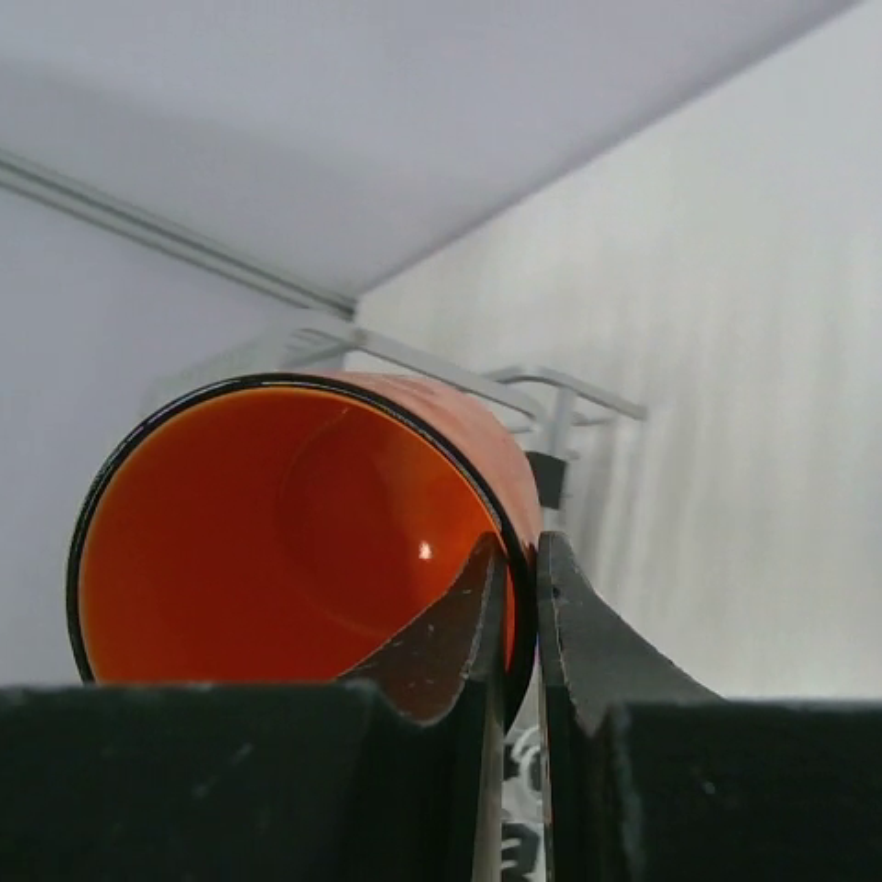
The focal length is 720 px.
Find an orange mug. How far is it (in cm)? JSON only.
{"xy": [280, 519], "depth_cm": 17.2}
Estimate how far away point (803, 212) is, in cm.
42.2
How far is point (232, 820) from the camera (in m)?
0.03
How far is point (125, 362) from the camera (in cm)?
80.9
